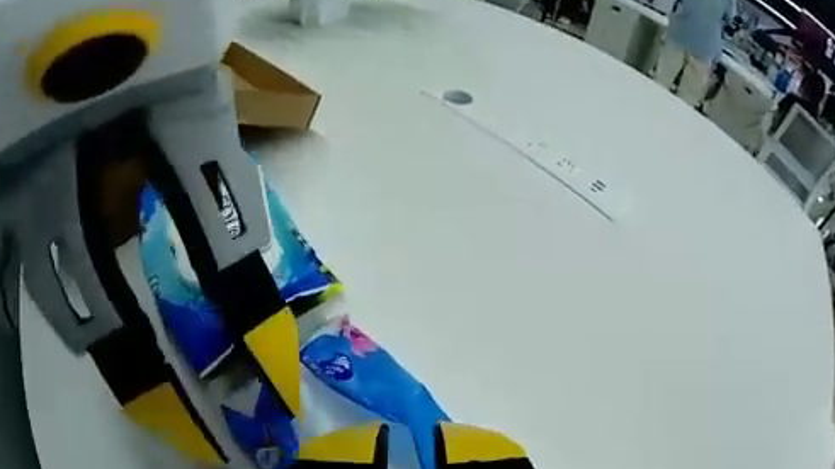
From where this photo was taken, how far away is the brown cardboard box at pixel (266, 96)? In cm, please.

about 28.3 cm

